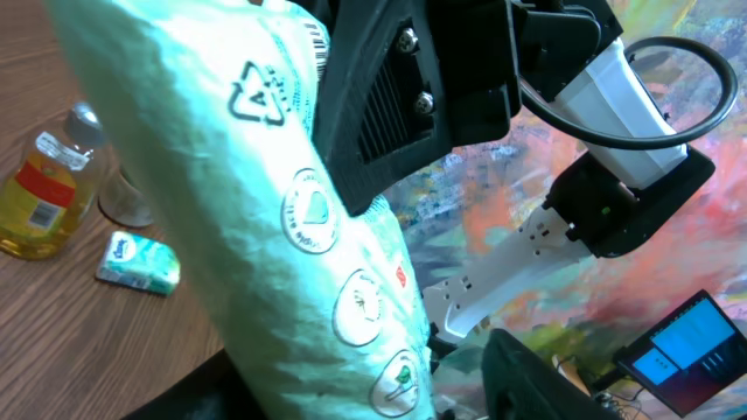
Input: Figure out the distance from the fingertips to the yellow bottle. (in inches) Round it. Say it as you would aloud.
Output: fourteen inches
